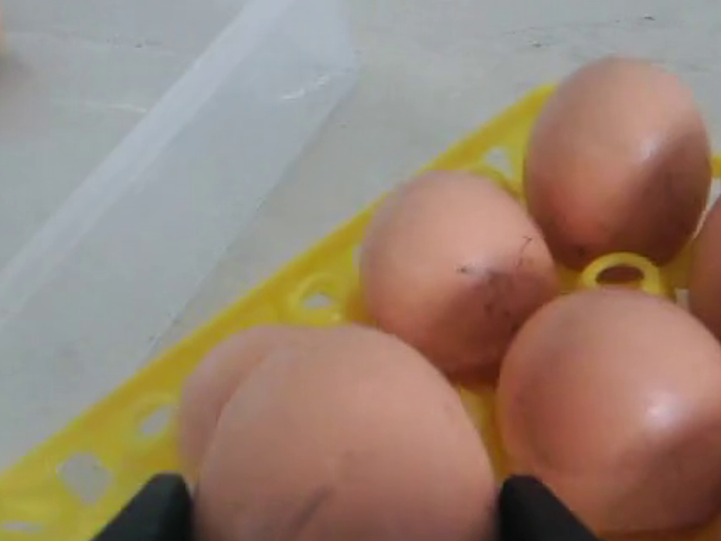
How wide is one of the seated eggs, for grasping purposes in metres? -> 0.039 meters
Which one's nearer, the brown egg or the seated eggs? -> the brown egg
